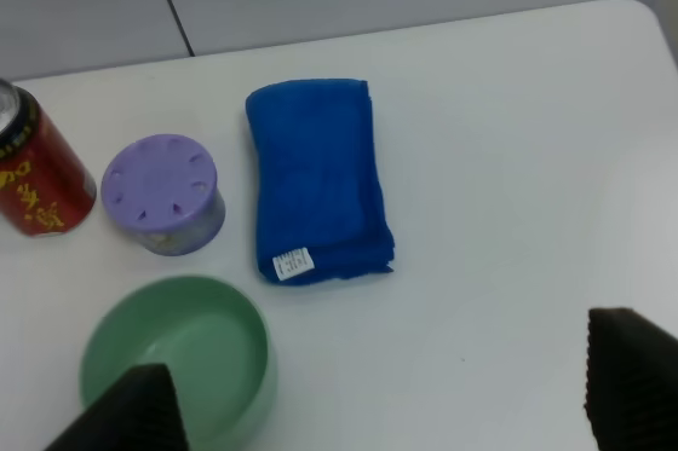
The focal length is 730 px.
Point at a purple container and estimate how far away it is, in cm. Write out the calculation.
Location: (161, 195)
Endpoints: (148, 137), (175, 255)
Apparent size = sqrt((175 - 148)^2 + (255 - 137)^2) = 121 px
Actual size ≈ 8.7 cm
Distance from the camera = focal length * actual size / apparent size = 730 * 8.7 / 121 = 52.5 cm
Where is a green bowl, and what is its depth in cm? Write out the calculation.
Location: (177, 360)
Endpoints: (104, 316), (269, 404)
Apparent size = sqrt((269 - 104)^2 + (404 - 316)^2) = 187 px
Actual size ≈ 12.5 cm
Distance from the camera = focal length * actual size / apparent size = 730 * 12.5 / 187 = 48.8 cm
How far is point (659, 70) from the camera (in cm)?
61.0
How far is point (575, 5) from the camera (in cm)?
65.5
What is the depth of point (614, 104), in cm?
59.4
